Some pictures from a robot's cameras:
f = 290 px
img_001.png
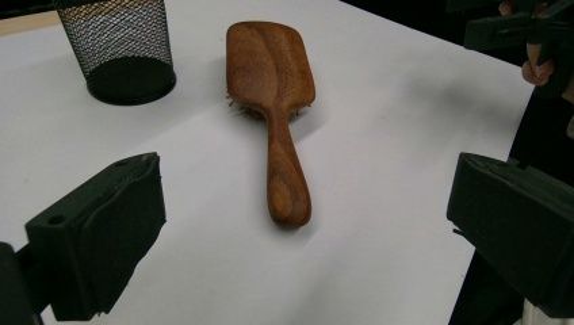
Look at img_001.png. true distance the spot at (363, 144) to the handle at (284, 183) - 0.11 m
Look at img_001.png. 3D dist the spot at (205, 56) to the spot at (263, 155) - 0.17 m
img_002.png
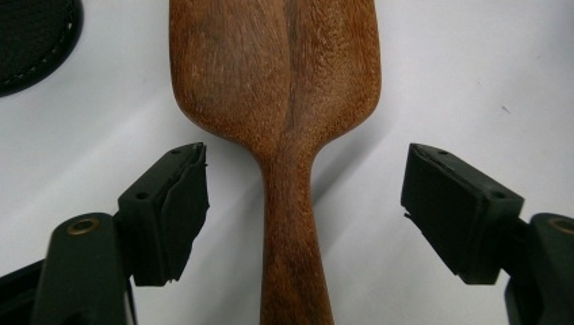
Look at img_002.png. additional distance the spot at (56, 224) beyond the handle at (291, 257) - 0.02 m
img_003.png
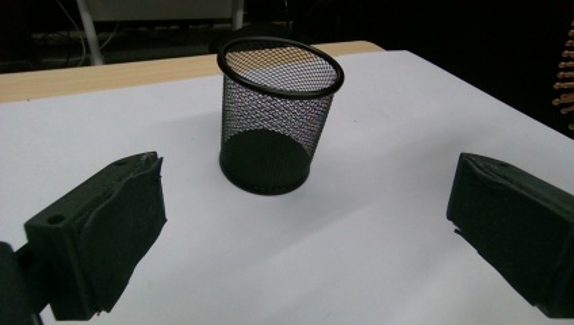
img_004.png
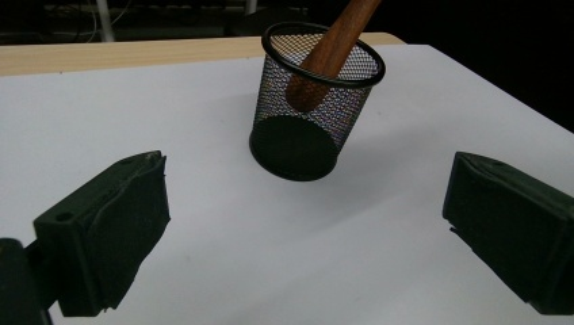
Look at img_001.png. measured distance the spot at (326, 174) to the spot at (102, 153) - 0.18 m
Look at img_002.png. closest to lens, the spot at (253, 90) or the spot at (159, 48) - the spot at (253, 90)
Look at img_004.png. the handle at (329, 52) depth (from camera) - 0.20 m
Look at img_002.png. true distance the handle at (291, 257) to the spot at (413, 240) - 0.06 m
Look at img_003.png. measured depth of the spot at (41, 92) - 0.32 m
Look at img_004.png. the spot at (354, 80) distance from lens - 0.19 m
